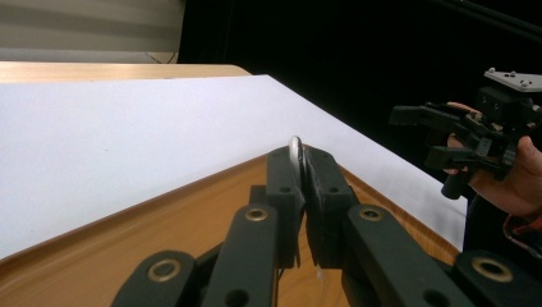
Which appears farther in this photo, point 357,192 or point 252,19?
point 252,19

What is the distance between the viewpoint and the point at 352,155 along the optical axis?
48.2 centimetres

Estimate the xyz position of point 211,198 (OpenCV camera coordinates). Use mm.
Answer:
(-58, 44, 271)

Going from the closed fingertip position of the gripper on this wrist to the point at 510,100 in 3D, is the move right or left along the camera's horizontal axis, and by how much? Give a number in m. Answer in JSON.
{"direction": "right", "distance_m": 0.245}

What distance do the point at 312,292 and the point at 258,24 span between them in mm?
1378

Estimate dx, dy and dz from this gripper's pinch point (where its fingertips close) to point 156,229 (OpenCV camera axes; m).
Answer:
(-0.101, 0.053, 0.108)

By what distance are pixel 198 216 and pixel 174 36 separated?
1696 millimetres

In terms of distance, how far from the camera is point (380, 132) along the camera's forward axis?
1.154 m

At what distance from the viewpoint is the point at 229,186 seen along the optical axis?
0.971 ft

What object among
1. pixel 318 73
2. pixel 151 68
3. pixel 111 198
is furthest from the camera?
pixel 318 73

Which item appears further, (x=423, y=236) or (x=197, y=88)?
(x=197, y=88)

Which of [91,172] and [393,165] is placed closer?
[91,172]

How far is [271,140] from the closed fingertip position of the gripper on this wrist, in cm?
31.1

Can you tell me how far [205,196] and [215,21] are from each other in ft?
4.243

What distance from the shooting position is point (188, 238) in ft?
0.741

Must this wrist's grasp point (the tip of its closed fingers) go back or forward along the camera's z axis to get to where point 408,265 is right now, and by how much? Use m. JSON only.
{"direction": "back", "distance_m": 0.061}

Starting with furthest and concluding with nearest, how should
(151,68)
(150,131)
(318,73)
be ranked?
1. (318,73)
2. (151,68)
3. (150,131)

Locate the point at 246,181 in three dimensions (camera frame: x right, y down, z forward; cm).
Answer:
(-2.9, 3.1, 31.5)

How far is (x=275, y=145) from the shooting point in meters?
0.413

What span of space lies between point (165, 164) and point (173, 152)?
0.023 m

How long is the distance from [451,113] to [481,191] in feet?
0.358

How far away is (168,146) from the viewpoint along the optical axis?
319 millimetres

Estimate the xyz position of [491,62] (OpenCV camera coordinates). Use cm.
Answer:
(72.2, -30.1, 90.2)

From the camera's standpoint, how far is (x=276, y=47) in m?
1.350

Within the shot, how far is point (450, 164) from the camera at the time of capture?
0.285 m

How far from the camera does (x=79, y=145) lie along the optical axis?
0.885 ft

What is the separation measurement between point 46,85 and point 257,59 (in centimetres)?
119.2
